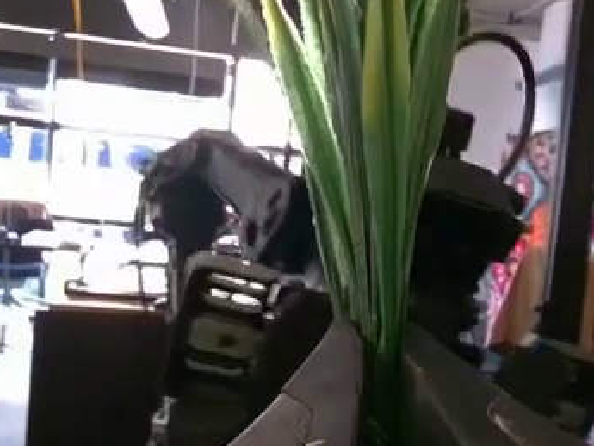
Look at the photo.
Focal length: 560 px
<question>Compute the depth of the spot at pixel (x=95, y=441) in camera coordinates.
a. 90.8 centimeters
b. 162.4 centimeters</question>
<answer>b</answer>
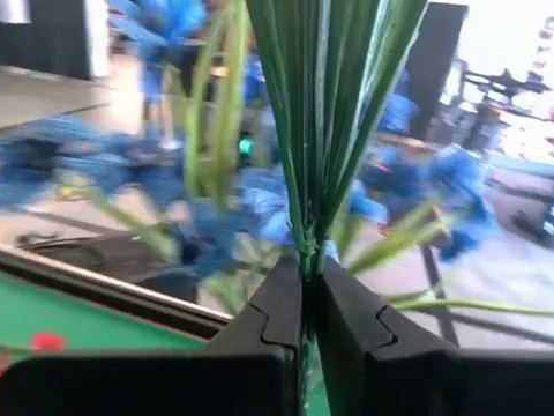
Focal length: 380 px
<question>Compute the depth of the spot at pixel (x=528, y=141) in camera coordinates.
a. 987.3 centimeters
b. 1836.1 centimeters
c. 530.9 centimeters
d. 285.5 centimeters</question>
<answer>d</answer>
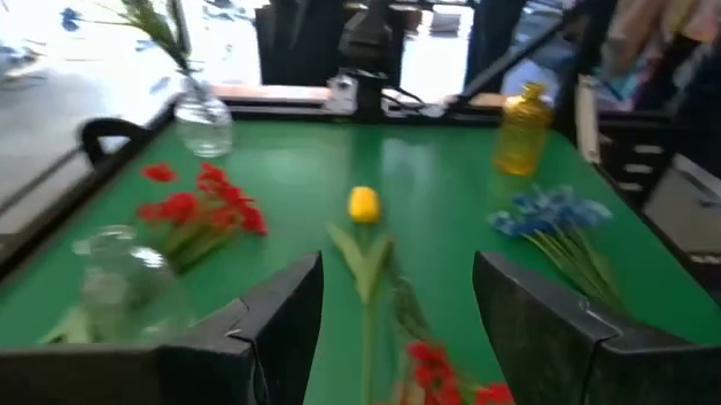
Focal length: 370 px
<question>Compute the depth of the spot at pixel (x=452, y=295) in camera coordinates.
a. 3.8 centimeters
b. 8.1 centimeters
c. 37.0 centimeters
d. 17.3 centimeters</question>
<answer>c</answer>
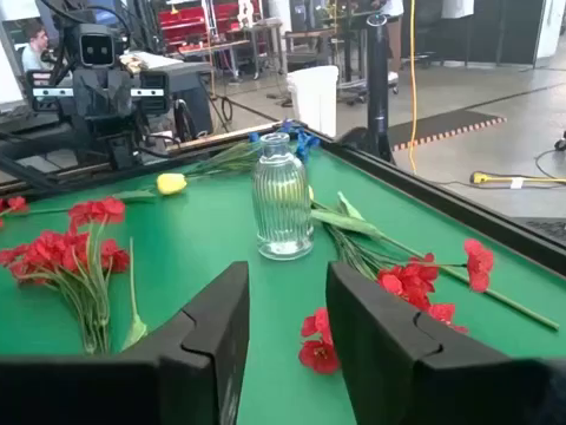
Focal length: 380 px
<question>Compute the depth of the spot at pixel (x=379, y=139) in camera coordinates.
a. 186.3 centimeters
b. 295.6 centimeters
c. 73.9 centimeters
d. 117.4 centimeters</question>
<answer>b</answer>
